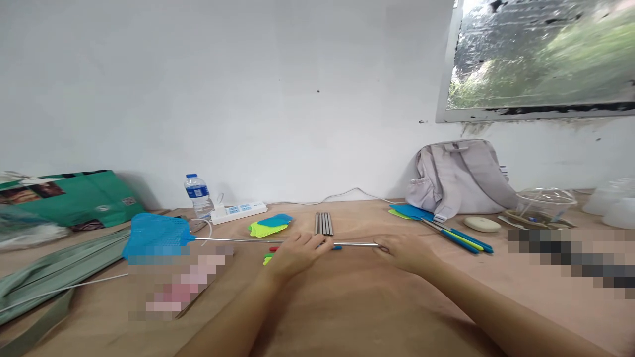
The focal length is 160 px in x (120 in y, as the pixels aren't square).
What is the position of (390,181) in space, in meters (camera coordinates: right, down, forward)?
(0.313, 0.008, 0.719)

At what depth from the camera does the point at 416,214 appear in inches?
22.00

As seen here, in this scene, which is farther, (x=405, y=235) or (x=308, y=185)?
(x=308, y=185)

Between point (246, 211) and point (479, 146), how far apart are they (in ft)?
3.129

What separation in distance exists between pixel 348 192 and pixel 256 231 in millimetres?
421

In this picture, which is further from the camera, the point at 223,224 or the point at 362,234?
the point at 223,224

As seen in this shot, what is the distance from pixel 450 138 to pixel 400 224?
54.5 cm

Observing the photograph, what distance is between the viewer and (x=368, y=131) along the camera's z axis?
0.634 m

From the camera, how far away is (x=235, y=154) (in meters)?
0.655

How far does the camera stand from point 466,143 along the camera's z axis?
24.03 inches

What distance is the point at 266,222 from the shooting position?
21.94 inches

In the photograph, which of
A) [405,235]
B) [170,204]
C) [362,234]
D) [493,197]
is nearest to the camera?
[405,235]

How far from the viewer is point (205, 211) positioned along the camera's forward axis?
2.093ft

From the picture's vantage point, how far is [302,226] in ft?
1.691

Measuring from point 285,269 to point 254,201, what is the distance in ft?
1.769

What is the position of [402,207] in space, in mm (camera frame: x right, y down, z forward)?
(312, 139, 611)

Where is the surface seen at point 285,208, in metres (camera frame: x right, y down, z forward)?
(-0.158, 0.162, 0.692)

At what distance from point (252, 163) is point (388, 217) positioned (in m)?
0.604

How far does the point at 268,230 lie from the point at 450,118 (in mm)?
949

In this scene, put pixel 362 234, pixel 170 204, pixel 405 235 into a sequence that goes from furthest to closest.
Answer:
pixel 170 204 → pixel 362 234 → pixel 405 235

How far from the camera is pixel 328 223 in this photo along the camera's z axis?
53.8 cm

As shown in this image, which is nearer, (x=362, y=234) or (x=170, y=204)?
(x=362, y=234)

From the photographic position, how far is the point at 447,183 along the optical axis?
1.836 ft
